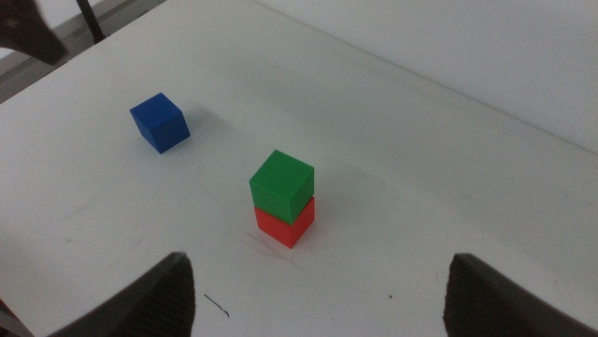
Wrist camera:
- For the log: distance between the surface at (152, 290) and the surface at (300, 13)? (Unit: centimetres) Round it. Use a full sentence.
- Measured point to point, the surface at (152, 290) and the surface at (300, 13) are 74 cm apart.
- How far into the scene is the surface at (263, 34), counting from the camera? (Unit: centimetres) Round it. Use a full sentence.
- The distance between the lens and the surface at (263, 34) is 73 cm.
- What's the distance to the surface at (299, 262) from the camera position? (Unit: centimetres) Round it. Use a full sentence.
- Along the camera's viewing axis, the surface at (299, 262) is 49 cm out.
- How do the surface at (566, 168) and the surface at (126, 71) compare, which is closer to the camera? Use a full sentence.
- The surface at (566, 168) and the surface at (126, 71) differ in depth, and the closer of them is the surface at (566, 168).
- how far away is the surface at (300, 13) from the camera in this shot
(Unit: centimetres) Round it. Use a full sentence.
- Measured from the camera, the surface at (300, 13) is 76 cm away.
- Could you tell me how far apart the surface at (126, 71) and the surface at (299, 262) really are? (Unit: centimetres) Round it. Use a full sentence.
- The surface at (299, 262) lies at a distance from the surface at (126, 71) of about 43 cm.
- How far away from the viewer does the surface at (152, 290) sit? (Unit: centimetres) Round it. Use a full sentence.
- Looking through the camera, the surface at (152, 290) is about 9 cm away.
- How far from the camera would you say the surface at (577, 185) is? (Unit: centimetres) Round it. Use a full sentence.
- The distance between the lens and the surface at (577, 185) is 55 cm.
